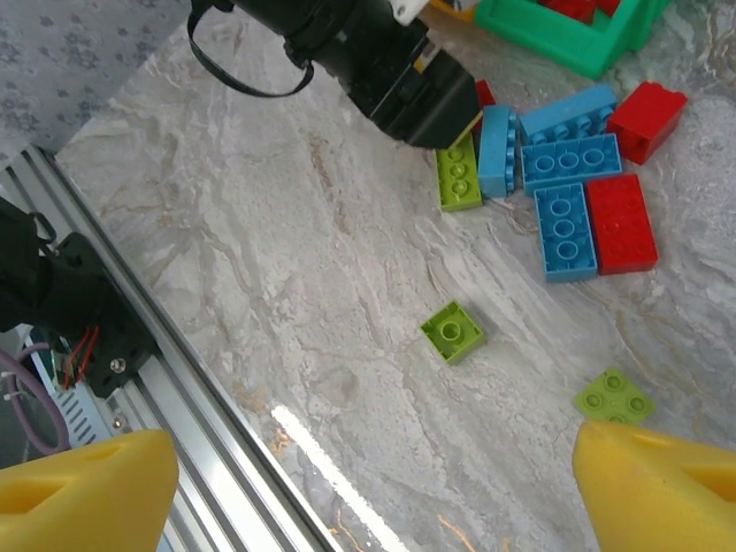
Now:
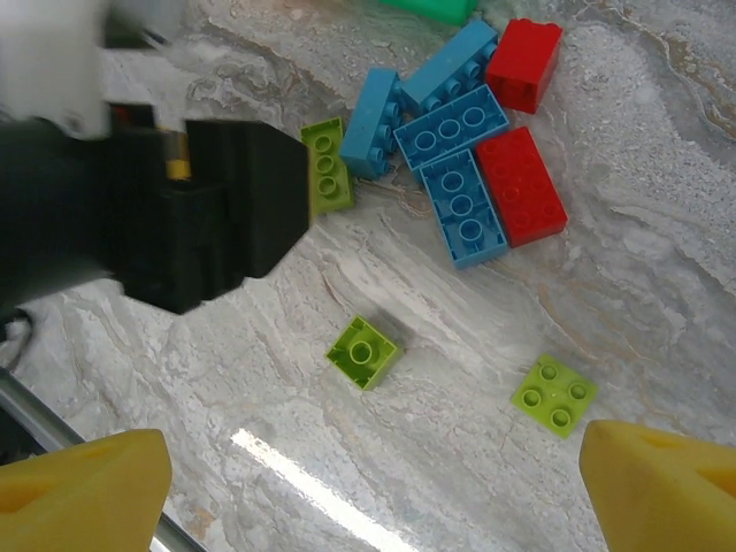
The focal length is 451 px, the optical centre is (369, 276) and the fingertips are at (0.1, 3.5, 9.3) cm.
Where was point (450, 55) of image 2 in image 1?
[580, 102]
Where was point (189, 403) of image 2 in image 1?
[290, 343]
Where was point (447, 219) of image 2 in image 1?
[549, 237]
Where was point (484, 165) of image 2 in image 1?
[592, 199]
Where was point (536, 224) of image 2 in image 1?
[627, 257]
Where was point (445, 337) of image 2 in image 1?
[524, 337]
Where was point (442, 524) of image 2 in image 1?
[487, 493]
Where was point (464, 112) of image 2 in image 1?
[586, 150]
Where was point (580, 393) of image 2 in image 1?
[638, 406]
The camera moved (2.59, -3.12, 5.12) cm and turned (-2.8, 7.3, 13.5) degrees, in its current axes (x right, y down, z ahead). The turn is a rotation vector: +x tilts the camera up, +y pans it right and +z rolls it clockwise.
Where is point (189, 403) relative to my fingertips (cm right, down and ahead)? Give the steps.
In image 1: (290, 343)
Lens distortion: small
Without the rotation = (290, 343) rotated by (2.8, -7.3, -13.5) degrees = (246, 346)
Disparity in x = 246 − 189 = 57 px
Pixels from centre = 246 − 369 = -123 px
Depth = (focal length × move right − pixels from centre × move ahead) ÷ disparity = (451 × 2.59 − (-123) × 5.12) ÷ 57 = (1168.09 − (-629.76)) ÷ 57 = 1797.85 ÷ 57 = 31.5 cm
Right of the camera ≈ -12.8 cm
Down from the camera ≈ 9.0 cm
Offset = (right, down, depth) − fingertips = (-12.8, 9.0, 31.5) − (0.1, 3.5, 9.3) = (-12.9, 5.5, 22.2) cm
Would the fingertips close on that exact spot? no
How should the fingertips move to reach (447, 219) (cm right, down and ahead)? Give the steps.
In image 1: (549, 237)
Lens distortion: small
Without the rotation = (549, 237) rotated by (2.8, -7.3, -13.5) degrees = (471, 184)
Disparity in y = 184 − 219 = -35 px
Pixels from centre = 184 − 276 = -92 px
Depth = (focal length × move down − pixels from centre × move ahead) ÷ disparity = (451 × (-3.12) − (-92) × 5.12) ÷ (-35) = (-1407.12 − (-471.04)) ÷ (-35) = -936.08 ÷ (-35) = 26.7 cm
Right of the camera = (x − centre x) × depth ÷ focal length = (447 − 369) × 26.7 ÷ 451 = 4.6 cm
Down from the camera = (y − centre y) × depth ÷ focal length = (219 − 276) × 26.7 ÷ 451 = -3.4 cm
Offset = (right, down, depth) − fingertips = (4.6, -3.4, 26.7) − (0.1, 3.5, 9.3) = (4.5, -6.9, 17.4) cm
Would the fingertips close on that exact spot? no
